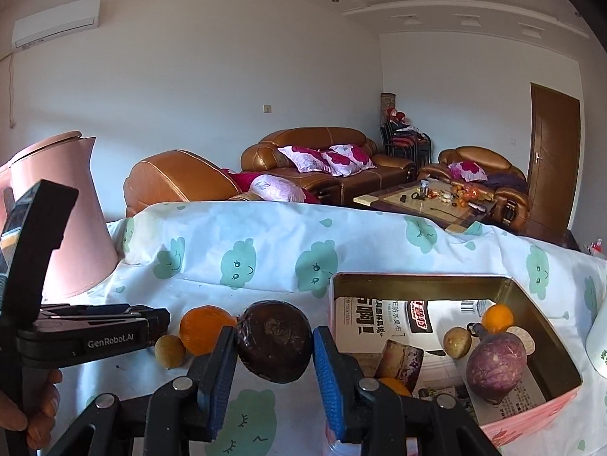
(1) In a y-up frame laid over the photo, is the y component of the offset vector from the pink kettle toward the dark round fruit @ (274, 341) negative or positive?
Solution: negative
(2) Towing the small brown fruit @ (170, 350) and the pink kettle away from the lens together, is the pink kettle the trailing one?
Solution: no
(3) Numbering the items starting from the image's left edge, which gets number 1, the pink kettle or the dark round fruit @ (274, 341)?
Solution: the pink kettle
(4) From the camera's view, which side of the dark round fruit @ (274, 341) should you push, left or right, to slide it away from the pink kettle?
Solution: left
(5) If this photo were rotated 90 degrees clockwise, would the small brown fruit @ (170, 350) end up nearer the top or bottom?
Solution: top
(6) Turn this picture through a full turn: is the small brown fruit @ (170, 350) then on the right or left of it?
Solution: left
